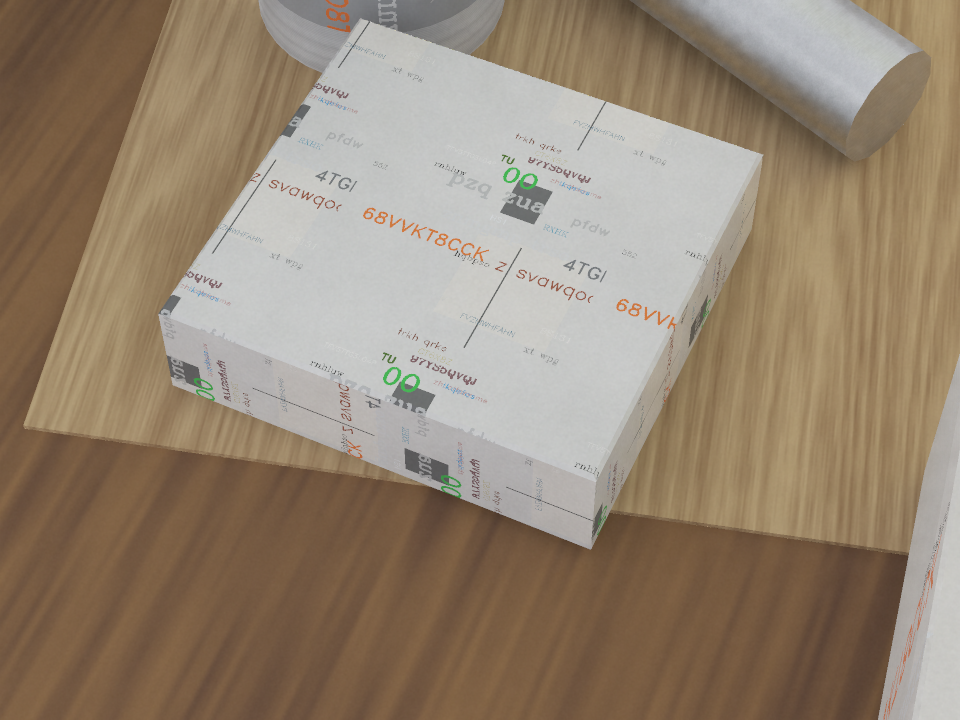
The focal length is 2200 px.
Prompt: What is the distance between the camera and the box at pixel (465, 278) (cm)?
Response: I'd say 41.3 centimetres.

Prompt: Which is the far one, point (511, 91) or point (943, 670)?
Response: Point (511, 91) is the more distant one.

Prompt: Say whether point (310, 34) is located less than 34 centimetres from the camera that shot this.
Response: no

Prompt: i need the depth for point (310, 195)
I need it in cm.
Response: Roughly 42.5 centimetres from the viewpoint.

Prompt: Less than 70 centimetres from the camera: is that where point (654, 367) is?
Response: yes

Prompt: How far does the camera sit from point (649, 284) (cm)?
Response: It's roughly 41.2 centimetres from the lens.

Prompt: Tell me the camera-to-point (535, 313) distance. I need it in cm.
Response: About 40.8 centimetres.

